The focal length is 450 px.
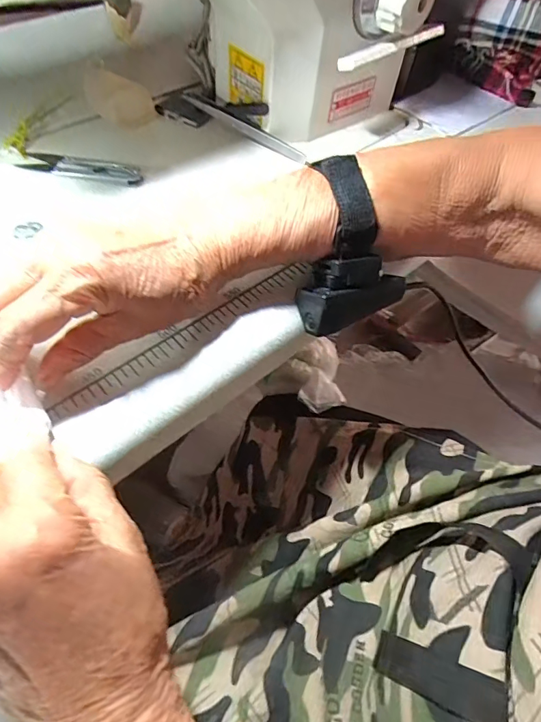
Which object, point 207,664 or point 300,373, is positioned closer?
point 207,664

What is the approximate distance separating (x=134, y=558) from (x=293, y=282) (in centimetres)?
19.4

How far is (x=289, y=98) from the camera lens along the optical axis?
1.180ft

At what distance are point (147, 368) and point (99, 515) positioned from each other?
0.290 ft

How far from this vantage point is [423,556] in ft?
1.090

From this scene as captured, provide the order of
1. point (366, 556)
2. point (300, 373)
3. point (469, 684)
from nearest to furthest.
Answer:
point (469, 684) < point (366, 556) < point (300, 373)

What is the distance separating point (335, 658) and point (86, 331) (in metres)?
0.291

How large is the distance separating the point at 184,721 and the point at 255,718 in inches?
7.44

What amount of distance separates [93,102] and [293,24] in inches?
7.20

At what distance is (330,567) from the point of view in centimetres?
34.6

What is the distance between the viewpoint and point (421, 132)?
41.3cm

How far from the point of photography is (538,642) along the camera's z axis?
19.8 cm

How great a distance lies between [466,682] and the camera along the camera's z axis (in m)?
0.230

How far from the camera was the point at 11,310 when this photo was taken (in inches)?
7.71

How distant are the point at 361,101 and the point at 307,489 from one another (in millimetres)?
374

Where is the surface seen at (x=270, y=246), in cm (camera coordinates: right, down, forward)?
(0.0, -6.6, 25.7)

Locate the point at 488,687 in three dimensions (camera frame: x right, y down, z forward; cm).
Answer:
(10.7, 16.1, 22.1)

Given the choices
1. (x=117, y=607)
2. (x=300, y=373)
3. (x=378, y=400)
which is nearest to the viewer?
(x=117, y=607)

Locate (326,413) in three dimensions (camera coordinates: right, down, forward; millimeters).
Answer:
(62, 59, 496)

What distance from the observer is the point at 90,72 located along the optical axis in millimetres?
401

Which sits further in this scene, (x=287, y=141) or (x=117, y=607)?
(x=287, y=141)

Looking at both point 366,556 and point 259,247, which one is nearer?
point 259,247

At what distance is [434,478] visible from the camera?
1.270 ft
